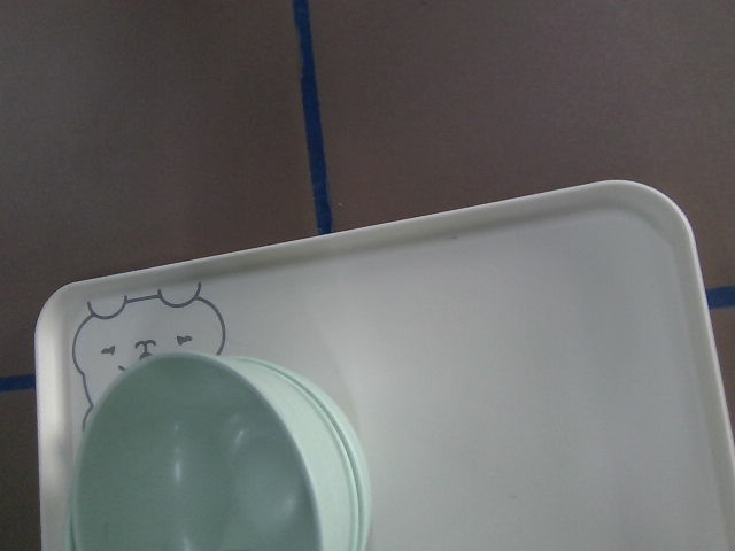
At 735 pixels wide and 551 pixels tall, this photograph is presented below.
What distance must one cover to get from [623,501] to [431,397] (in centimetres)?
10.1

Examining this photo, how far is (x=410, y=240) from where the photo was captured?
291 mm

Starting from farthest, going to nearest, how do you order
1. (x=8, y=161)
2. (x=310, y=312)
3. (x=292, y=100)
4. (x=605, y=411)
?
(x=8, y=161)
(x=292, y=100)
(x=310, y=312)
(x=605, y=411)

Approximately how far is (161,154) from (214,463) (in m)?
0.197

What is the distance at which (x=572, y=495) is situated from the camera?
255 millimetres

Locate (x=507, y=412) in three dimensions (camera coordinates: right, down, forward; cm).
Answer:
(6.9, 7.0, 26.7)

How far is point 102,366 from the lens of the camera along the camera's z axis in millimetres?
339

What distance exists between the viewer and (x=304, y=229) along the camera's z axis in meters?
0.312

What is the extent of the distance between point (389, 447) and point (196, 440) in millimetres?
100

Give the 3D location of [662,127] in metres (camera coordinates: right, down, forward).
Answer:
(0.145, -0.072, 0.263)

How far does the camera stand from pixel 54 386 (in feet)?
1.124

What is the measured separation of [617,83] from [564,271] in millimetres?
101

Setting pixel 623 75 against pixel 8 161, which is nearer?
pixel 623 75

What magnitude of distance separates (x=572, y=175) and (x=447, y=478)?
168 mm

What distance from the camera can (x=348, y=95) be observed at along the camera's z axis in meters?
0.313

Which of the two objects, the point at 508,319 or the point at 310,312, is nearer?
the point at 508,319

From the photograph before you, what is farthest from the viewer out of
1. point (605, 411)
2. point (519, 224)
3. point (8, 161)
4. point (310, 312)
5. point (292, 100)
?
point (8, 161)

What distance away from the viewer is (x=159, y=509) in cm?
26.5

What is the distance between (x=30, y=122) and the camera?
0.382 meters

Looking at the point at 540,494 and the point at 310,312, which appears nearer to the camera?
the point at 540,494

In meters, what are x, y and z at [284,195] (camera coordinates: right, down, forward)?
(-0.051, -0.047, 0.318)

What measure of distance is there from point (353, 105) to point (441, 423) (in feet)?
0.610

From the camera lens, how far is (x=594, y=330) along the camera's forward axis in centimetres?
26.0
